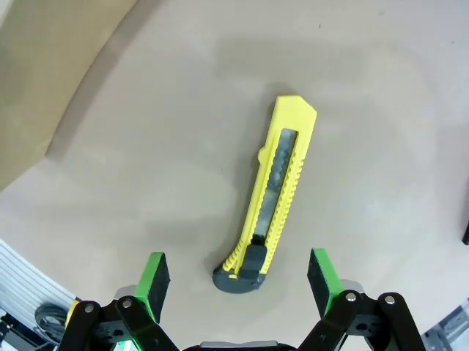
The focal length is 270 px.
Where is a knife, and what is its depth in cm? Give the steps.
Pixel: (276, 196)
Opposite edges: (252, 190), (291, 204)
Size in pixels = sqrt((291 - 252)**2 + (204 - 190)**2) = 41 px
Real size ~ 2.5 cm
Distance from the camera = focal length * real size / size in pixels = 270 * 2.5 / 41 = 16.5 cm
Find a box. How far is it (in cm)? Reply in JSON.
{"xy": [33, 81], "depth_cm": 8.2}
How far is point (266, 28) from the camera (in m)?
0.117
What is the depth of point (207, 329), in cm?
23.0
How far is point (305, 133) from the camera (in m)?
0.136
